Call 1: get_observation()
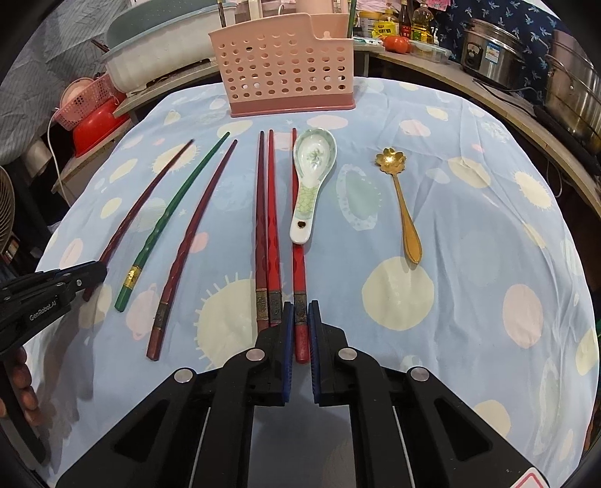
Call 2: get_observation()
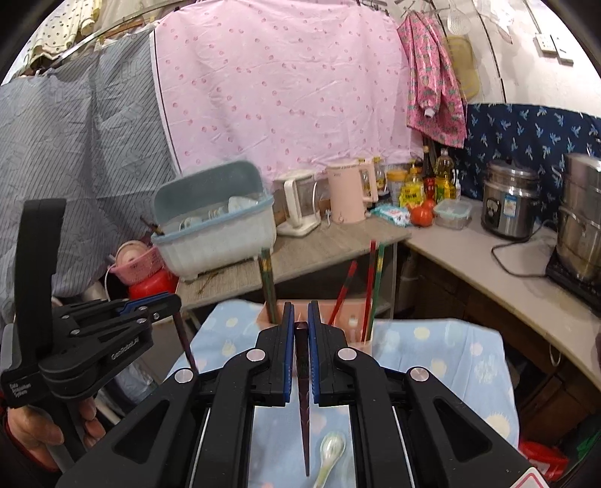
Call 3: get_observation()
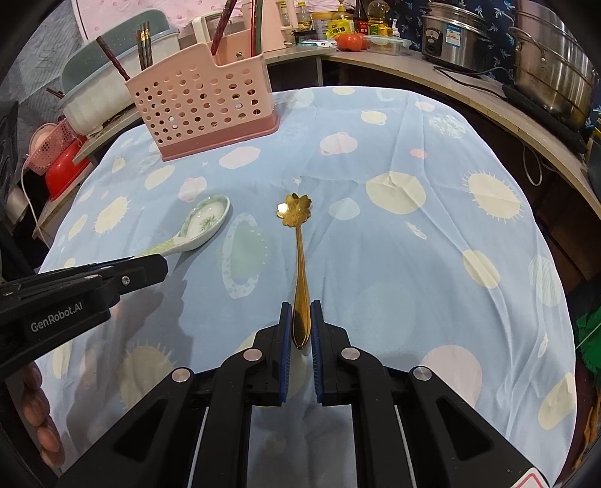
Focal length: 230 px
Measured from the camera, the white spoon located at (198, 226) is 18.4cm away.
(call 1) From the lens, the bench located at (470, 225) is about 14.8cm away.
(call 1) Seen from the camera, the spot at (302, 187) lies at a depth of 17.4cm.
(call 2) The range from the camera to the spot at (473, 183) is 96.8cm.
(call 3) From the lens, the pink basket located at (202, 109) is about 22.9cm away.
